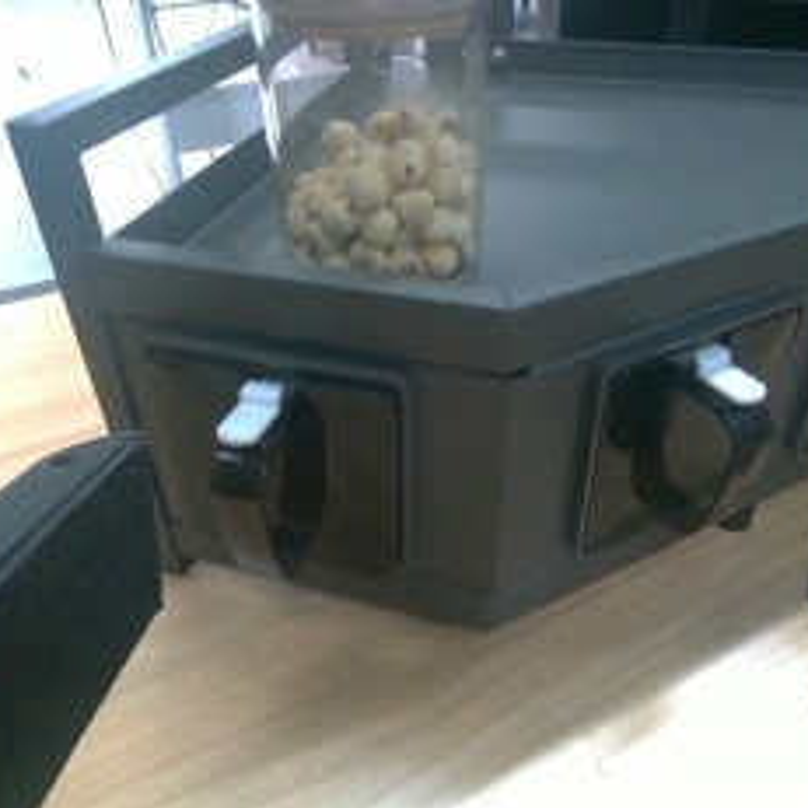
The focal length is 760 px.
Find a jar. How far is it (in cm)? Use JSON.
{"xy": [372, 61], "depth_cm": 17.7}
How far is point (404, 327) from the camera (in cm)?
18.0
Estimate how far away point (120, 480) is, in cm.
8.8
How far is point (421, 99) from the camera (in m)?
0.183
